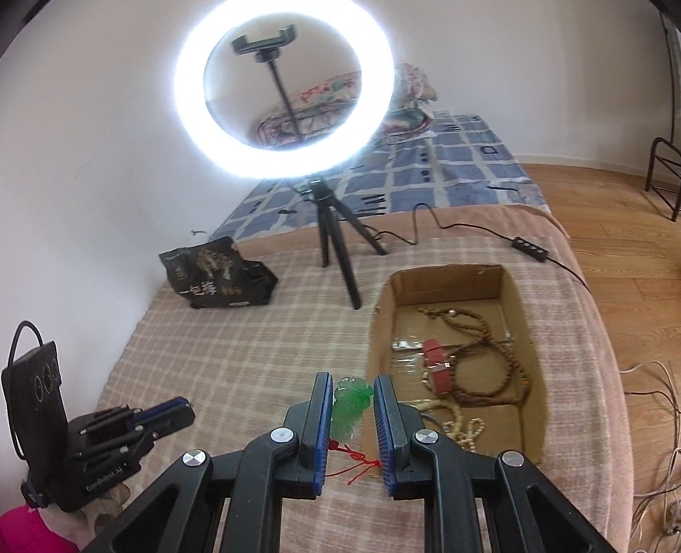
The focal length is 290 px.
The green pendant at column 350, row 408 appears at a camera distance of 123 mm.
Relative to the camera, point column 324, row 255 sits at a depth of 532 mm.
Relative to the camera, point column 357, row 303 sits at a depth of 449 mm.
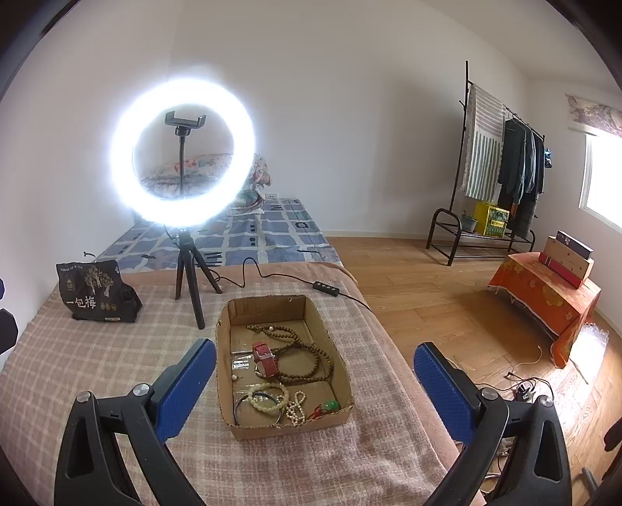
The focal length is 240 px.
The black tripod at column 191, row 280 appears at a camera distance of 441 mm.
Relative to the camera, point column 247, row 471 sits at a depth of 214 mm.
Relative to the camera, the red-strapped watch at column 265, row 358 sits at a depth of 331 mm.
